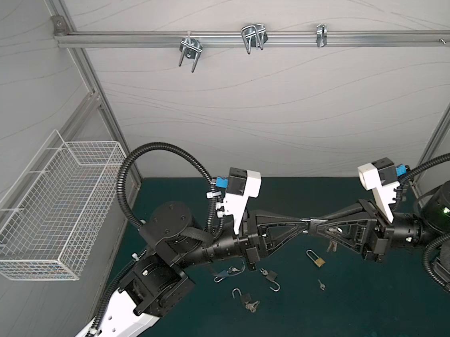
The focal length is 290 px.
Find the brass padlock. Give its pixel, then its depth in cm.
(319, 262), 98.0 cm
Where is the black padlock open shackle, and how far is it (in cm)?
(272, 275), 95.0 cm
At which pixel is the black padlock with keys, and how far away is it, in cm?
(252, 305), 88.5 cm
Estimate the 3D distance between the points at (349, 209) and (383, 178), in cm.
7.4
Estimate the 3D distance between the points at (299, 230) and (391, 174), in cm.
15.6
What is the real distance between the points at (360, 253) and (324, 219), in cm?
7.7
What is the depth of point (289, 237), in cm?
46.3
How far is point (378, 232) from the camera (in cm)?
41.6
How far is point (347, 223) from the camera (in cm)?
44.6
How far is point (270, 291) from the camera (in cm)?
92.5
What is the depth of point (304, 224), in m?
0.46
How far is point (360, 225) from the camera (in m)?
0.44
